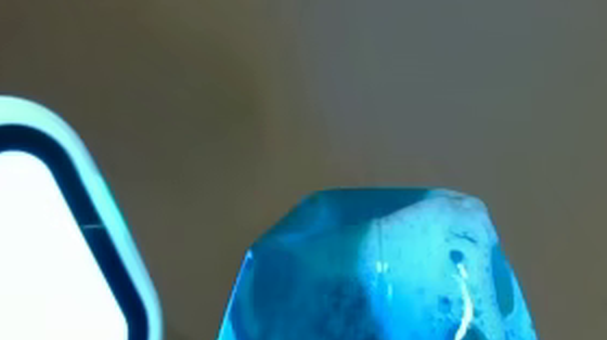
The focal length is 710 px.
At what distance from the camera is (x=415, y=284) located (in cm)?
8.9

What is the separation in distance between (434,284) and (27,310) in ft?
0.401

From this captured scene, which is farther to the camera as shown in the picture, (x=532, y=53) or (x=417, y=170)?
(x=417, y=170)

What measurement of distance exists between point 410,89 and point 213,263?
10.7 cm

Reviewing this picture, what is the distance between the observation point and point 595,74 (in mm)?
202

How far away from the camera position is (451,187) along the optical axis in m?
0.234

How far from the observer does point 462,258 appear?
9.4 centimetres

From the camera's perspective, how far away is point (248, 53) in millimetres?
234

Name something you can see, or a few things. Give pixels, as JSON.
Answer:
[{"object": "clear blue bottle", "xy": [373, 336]}]

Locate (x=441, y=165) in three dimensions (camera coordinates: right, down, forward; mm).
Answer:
(46, -1, 232)

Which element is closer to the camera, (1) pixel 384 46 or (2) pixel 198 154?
(1) pixel 384 46

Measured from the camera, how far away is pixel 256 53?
233 millimetres

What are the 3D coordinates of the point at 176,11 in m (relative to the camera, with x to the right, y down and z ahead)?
(-0.041, -0.052, 0.234)

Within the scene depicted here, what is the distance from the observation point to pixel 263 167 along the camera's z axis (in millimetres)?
252

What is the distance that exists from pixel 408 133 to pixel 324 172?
0.034m

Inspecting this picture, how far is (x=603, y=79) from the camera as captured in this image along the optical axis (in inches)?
7.96

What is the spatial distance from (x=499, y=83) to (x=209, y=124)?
101 mm
